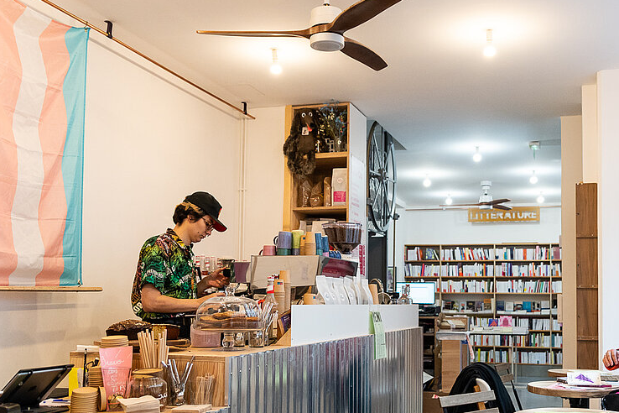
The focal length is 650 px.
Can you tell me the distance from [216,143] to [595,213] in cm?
372

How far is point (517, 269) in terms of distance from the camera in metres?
12.6

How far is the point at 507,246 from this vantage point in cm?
1286

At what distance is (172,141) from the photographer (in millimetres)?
5953

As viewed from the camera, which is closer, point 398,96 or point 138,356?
point 138,356

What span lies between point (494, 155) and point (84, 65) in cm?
613

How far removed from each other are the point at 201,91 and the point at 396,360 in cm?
311

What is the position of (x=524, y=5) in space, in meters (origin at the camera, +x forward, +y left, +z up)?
(4.50, -1.50, 1.39)

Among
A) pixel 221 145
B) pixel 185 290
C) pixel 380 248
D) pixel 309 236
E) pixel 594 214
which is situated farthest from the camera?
pixel 380 248

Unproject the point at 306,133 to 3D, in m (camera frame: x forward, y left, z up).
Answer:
(6.92, 0.01, 0.76)

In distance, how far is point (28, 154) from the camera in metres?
4.03

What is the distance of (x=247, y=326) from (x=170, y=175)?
309 centimetres

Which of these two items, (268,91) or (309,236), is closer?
(309,236)

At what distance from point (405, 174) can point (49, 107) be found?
7056 millimetres

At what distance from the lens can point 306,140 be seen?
6901 mm

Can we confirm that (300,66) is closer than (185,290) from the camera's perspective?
No

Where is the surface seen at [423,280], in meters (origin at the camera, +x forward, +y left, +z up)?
(13.17, -2.35, -1.53)

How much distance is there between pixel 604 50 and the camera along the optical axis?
5228 mm

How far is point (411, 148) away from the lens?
8904 millimetres

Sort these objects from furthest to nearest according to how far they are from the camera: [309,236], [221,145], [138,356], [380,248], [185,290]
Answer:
[380,248]
[221,145]
[309,236]
[185,290]
[138,356]

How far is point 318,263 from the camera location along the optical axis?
418cm

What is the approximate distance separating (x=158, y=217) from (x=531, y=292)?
29.0 feet

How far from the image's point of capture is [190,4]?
15.6 feet
